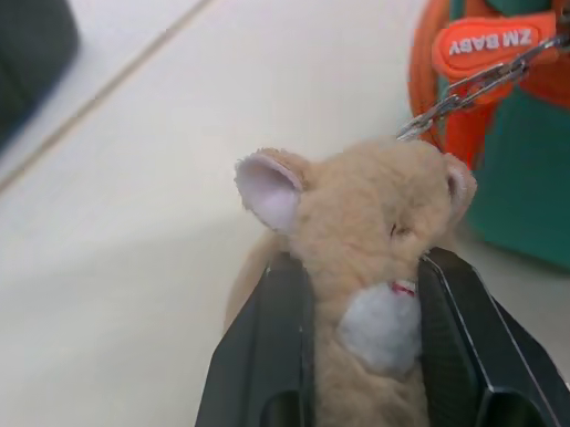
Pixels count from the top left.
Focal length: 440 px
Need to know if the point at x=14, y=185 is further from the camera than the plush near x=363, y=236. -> yes
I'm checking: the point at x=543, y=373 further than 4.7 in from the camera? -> no
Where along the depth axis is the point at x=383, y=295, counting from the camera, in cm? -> Approximately 7.5 cm.
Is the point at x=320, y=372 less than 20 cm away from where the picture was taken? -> yes
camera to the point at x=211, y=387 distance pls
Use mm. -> It's roughly 61 mm from the lens.
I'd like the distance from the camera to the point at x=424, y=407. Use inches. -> It's roughly 2.8 in from the lens.
